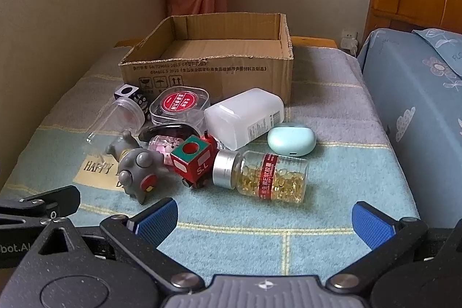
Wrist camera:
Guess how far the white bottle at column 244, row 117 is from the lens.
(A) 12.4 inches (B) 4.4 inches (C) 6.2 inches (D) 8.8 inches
A
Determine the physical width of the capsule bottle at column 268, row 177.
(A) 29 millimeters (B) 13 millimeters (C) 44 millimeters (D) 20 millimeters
C
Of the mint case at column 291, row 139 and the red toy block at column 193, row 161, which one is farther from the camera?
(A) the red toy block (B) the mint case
B
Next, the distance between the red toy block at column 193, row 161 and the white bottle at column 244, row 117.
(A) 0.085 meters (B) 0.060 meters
A
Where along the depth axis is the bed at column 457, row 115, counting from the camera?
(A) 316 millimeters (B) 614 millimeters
B
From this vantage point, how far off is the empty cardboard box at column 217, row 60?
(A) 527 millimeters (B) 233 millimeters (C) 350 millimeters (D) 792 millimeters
C
